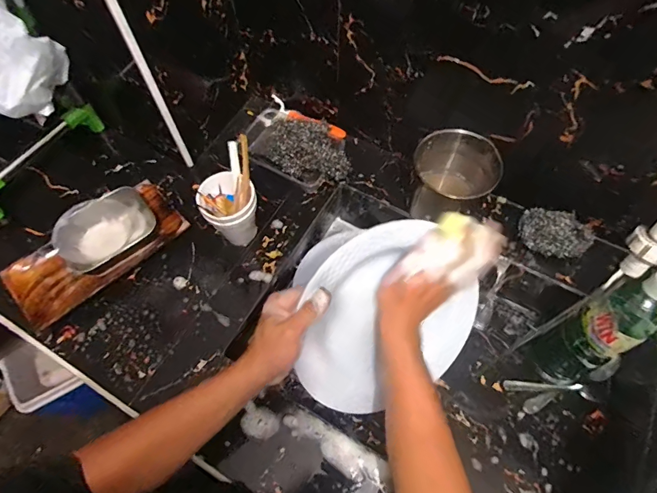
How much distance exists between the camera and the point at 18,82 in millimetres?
439

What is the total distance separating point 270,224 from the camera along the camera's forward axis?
25.64 inches

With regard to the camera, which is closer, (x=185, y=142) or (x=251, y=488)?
(x=251, y=488)

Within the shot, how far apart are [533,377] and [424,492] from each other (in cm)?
35.8

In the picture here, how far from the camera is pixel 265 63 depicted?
737 mm

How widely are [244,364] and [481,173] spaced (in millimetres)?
445

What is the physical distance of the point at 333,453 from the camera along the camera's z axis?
0.492 m

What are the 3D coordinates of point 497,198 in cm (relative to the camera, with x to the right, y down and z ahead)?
(28.6, -8.2, 66.6)

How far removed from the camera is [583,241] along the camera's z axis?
0.583m

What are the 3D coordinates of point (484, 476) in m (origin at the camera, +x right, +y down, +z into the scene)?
(0.217, 0.319, 0.547)

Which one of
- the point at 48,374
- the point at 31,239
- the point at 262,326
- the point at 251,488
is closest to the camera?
the point at 262,326

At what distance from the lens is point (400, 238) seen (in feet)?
1.480

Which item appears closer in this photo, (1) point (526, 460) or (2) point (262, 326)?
(2) point (262, 326)

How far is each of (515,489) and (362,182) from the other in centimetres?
50.6

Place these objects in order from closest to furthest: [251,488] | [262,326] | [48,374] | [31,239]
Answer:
[262,326]
[251,488]
[31,239]
[48,374]

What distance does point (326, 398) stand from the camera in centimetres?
47.8

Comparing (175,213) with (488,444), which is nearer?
(488,444)

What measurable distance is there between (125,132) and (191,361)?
42.4 centimetres

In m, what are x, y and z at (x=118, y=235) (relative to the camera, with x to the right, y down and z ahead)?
(-0.330, -0.018, 0.619)

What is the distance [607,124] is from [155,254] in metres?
0.705

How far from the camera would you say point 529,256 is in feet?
2.027

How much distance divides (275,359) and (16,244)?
0.518 metres

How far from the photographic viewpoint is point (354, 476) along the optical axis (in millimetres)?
480
